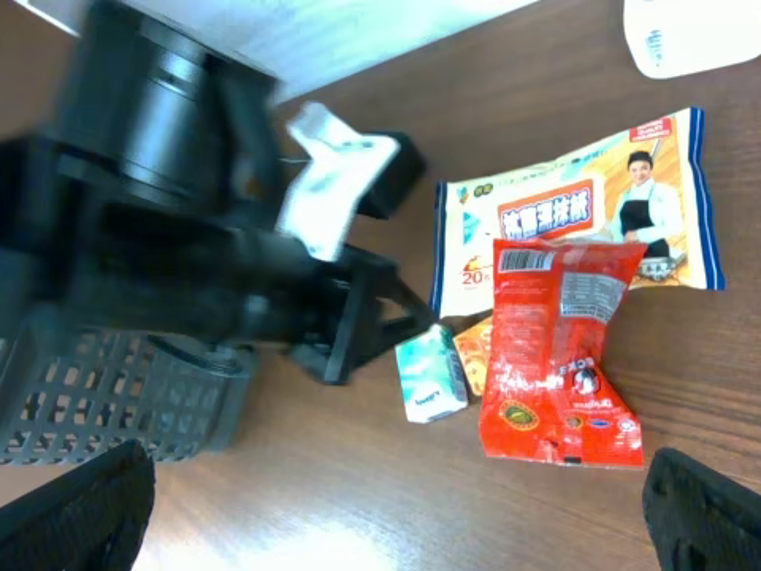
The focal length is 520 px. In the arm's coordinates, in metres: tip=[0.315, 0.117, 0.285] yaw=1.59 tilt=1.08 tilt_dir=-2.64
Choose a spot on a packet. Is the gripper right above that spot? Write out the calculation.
Packet: at (557, 419)
Where the gripper would land: (733, 522)
Offset right in the picture ≈ -0.082 m
Offset up in the picture ≈ 0.065 m
Picture right, in the arm's axes = (cos(yaw), sin(yaw)) = (cos(1.59), sin(1.59)) = (-0.019, 1.000)
Picture up, in the arm's axes = (-sin(yaw), cos(yaw)) = (-1.000, -0.019)
Move = offset right · picture right + offset up · picture up = -0.082 · (-0.019, 1.000) + 0.065 · (-1.000, -0.019) = (-0.063, -0.083) m
Target = tip + move = (0.315, 0.117) + (-0.063, -0.083) = (0.252, 0.034) m
Distance to move = √((-0.063)² + (-0.083)²) = 0.104 m
Lined up (within 0.02 m)? 0.104 ≥ 0.02, so no
